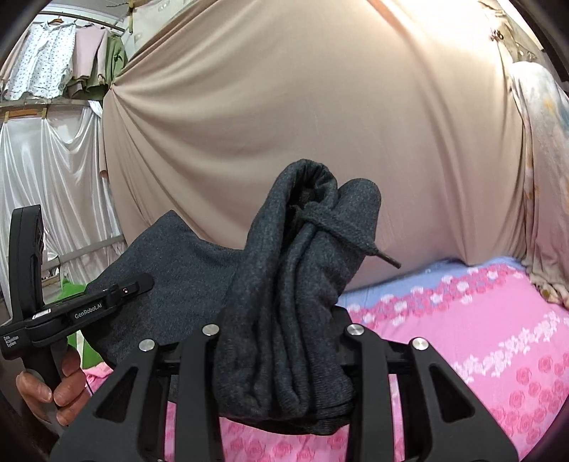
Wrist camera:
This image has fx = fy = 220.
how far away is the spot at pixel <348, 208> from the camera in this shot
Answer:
about 10.2 cm
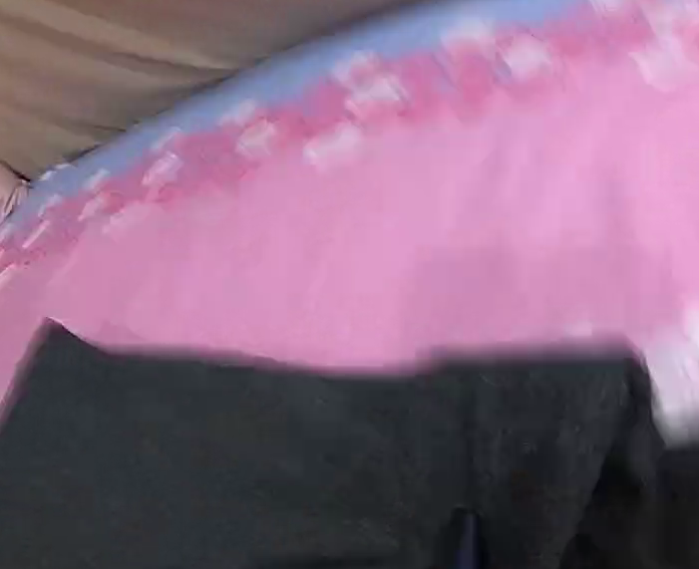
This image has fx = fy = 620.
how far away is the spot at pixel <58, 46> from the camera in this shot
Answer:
about 57.1 cm
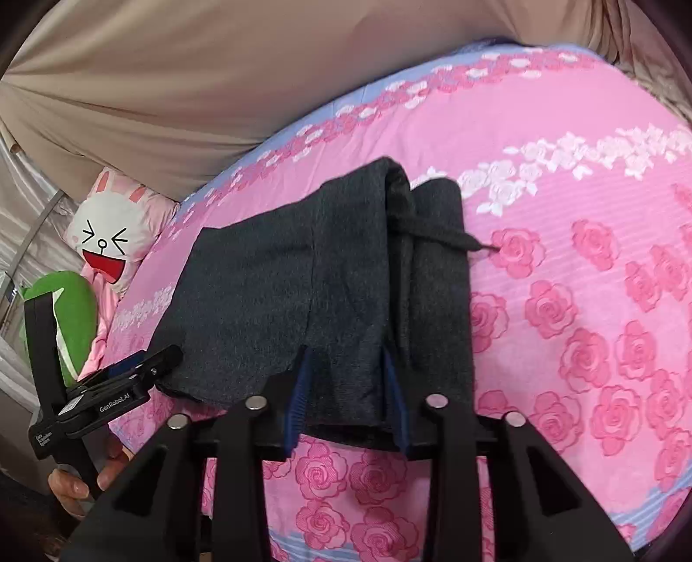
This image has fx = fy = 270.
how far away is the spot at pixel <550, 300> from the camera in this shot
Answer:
about 11.7 cm
